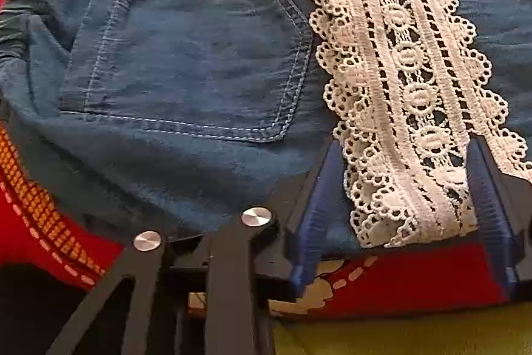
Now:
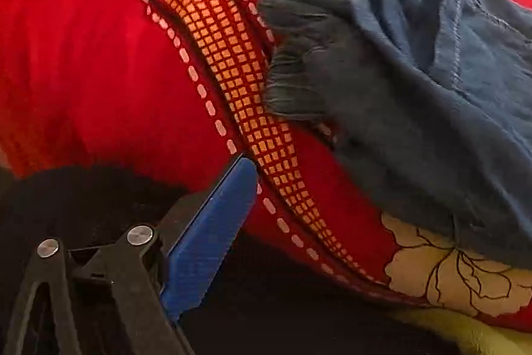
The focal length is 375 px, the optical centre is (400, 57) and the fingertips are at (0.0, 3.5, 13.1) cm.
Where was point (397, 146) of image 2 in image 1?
[69, 191]
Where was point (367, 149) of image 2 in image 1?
[58, 200]
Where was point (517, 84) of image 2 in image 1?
[231, 36]
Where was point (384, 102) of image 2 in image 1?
[41, 152]
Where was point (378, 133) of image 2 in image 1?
[52, 185]
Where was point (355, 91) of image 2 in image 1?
[30, 150]
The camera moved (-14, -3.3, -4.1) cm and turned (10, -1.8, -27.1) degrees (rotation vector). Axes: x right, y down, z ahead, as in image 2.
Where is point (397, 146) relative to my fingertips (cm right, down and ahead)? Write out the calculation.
In image 1: (69, 191)
Lens distortion: too large to triangulate
Depth by eye: about 13.7 cm
Right of the camera = (x - centre x) * depth / focal length = (397 - 400) * 13.7 / 375 = -0.1 cm
Down from the camera = (y - centre y) * depth / focal length = (146 - 57) * 13.7 / 375 = 3.3 cm
From the fingertips = (right, down, depth) - fingertips = (-0.1, 3.3, 13.7) - (0.0, 3.5, 13.1) = (-0.1, -0.2, 0.6) cm
Between the fingers? maybe
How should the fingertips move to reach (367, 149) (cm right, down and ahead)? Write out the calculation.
In image 1: (58, 200)
Lens distortion: too large to triangulate
Depth by eye: about 14.0 cm
Right of the camera = (x - centre x) * depth / focal length = (367 - 400) * 14.0 / 375 = -1.2 cm
Down from the camera = (y - centre y) * depth / focal length = (149 - 57) * 14.0 / 375 = 3.4 cm
From the fingertips = (right, down, depth) - fingertips = (-1.2, 3.4, 14.0) - (0.0, 3.5, 13.1) = (-1.2, -0.1, 0.9) cm
Between the fingers? maybe
